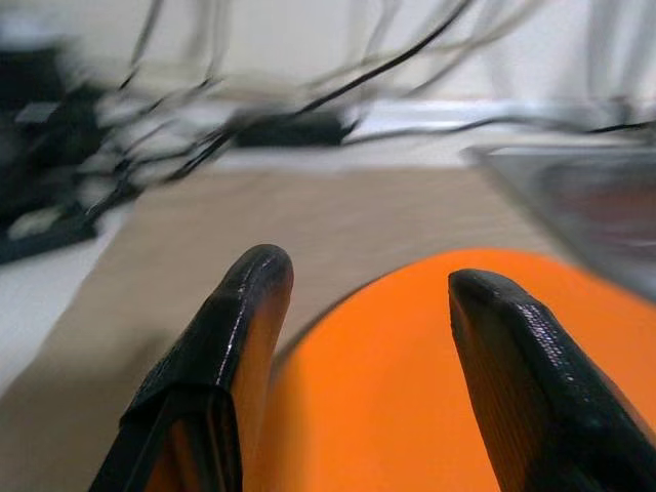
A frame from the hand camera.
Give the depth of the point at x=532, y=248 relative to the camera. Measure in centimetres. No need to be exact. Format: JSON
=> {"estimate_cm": 32}
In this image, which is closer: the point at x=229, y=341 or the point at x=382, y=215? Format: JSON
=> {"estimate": "point at x=229, y=341"}
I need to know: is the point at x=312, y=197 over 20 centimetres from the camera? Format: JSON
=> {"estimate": true}
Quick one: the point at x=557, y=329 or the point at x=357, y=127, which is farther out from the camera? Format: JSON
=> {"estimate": "point at x=357, y=127"}
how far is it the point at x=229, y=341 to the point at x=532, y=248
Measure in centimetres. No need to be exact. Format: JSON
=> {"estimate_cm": 31}
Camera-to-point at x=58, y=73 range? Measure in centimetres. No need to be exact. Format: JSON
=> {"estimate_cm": 42}
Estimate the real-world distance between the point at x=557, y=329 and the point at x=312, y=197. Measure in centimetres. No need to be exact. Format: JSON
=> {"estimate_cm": 33}
